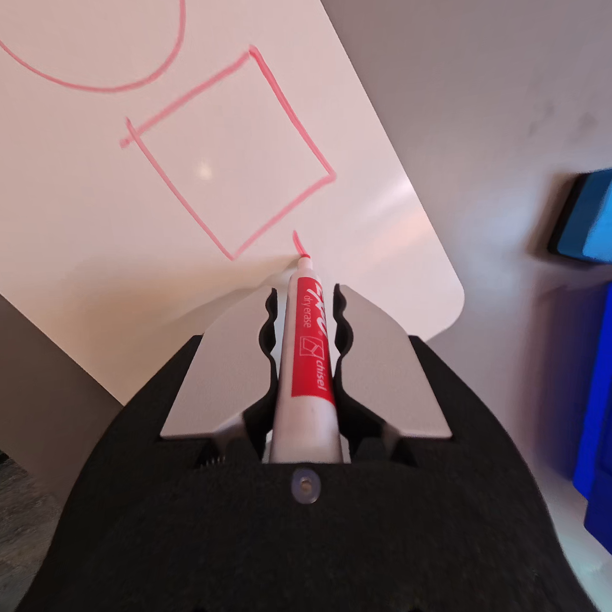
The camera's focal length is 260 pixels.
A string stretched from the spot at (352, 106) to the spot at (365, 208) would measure 53 millimeters.
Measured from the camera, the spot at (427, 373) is 79 millimeters away.
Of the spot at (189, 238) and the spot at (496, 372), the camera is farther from the spot at (496, 372).
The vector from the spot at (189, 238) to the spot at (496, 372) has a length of 231 millimeters.
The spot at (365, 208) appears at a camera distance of 153 millimeters.
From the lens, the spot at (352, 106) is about 139 millimeters away.
